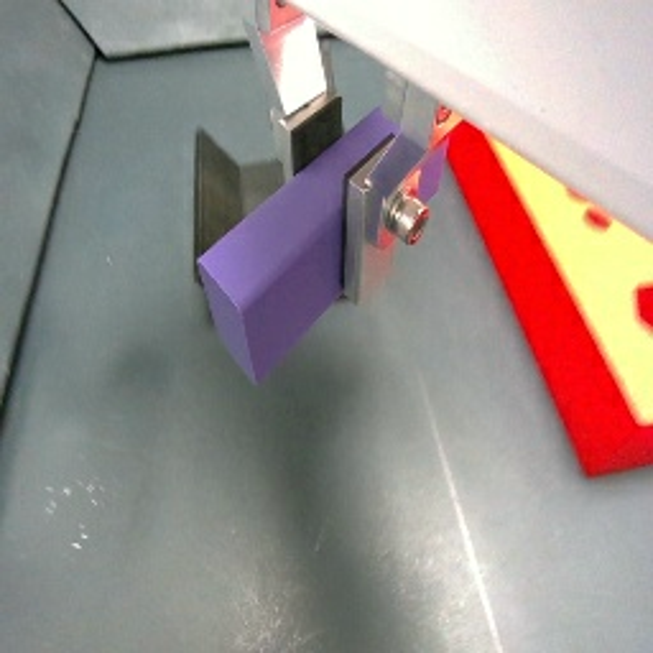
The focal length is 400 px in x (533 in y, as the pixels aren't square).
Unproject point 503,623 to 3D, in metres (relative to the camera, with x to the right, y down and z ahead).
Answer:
(0.086, 0.104, 0.184)

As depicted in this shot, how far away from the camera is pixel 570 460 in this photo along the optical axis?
0.724 feet

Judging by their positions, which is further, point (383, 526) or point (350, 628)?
point (383, 526)

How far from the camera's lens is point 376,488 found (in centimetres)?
21.5

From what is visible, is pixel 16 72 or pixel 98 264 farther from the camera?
pixel 16 72

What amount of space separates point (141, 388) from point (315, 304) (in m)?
0.15

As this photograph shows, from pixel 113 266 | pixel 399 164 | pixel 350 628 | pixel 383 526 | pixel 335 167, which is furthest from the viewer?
pixel 113 266

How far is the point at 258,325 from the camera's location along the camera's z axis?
11.8cm

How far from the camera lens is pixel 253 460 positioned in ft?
0.73

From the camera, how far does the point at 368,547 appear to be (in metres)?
0.20

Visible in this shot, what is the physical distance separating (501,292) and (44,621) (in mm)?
299

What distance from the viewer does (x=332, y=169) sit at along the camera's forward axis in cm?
13.4

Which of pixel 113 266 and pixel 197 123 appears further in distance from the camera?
pixel 197 123

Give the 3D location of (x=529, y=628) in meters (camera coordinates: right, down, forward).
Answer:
(0.098, 0.106, 0.183)

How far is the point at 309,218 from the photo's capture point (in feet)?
0.41

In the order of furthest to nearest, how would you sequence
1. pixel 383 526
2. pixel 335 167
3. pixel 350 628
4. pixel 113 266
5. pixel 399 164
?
pixel 113 266
pixel 383 526
pixel 350 628
pixel 335 167
pixel 399 164

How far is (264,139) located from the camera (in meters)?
0.36

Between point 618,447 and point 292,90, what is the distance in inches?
7.72

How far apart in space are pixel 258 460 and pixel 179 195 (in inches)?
7.54

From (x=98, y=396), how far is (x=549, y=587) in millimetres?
260

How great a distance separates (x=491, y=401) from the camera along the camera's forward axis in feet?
0.78

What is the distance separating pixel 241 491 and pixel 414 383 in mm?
113

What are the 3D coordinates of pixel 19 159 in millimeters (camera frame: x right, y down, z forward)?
(-233, -97, 306)
